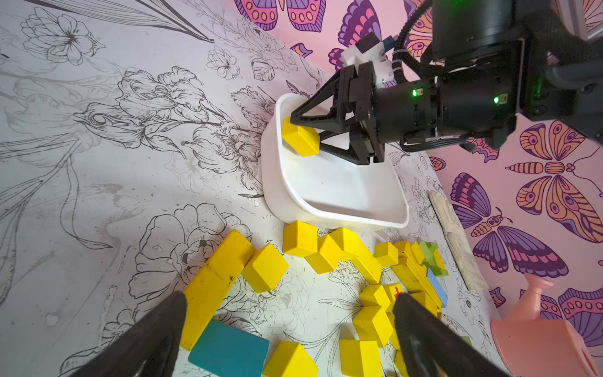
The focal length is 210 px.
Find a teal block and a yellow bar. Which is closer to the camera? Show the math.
Teal block: at (228, 349), depth ~ 16.0 cm
Yellow bar: at (215, 280), depth ~ 18.1 cm
Depths: 16.0 < 18.1
Closer to the camera: teal block
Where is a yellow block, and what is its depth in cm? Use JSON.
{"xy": [300, 138], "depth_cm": 29.8}
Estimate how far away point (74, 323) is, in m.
0.14
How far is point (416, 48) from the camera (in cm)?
55.5
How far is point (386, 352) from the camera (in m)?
0.28
